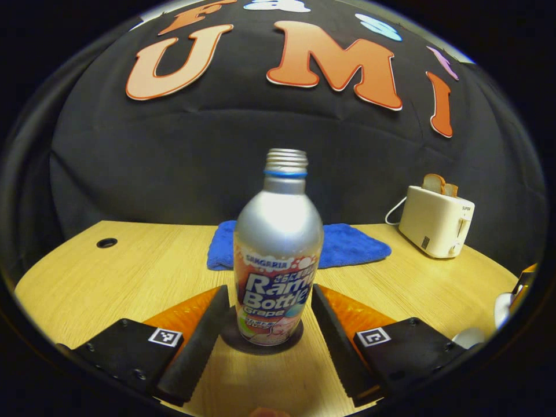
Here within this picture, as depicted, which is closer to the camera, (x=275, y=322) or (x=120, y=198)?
(x=275, y=322)

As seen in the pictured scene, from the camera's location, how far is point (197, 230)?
15.52 inches

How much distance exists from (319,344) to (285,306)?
0.305 ft

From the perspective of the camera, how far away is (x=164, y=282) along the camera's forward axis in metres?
0.210

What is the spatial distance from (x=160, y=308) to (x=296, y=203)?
0.709 ft

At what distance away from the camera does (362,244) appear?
324 mm

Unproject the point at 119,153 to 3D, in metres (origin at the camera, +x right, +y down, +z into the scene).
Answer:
(-0.391, -0.160, 0.316)

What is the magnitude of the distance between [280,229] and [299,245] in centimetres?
1.3

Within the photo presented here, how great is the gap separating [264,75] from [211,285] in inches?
17.94

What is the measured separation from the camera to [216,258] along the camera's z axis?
257 millimetres

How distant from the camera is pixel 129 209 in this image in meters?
0.375

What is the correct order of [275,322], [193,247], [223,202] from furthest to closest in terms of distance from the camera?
[223,202], [193,247], [275,322]

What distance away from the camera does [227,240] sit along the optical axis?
308 mm

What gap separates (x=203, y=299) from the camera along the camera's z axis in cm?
10.6

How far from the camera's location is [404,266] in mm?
289

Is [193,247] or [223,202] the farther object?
[223,202]

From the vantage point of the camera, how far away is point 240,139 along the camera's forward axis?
35.4cm

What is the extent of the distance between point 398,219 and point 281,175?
594mm

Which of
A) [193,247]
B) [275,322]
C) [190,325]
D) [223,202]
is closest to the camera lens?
[190,325]

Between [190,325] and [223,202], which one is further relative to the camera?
[223,202]

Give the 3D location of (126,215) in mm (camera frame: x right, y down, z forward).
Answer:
(-410, 20, 380)

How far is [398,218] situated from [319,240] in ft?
1.884

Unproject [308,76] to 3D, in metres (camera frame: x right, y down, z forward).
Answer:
(0.073, -0.331, 0.305)
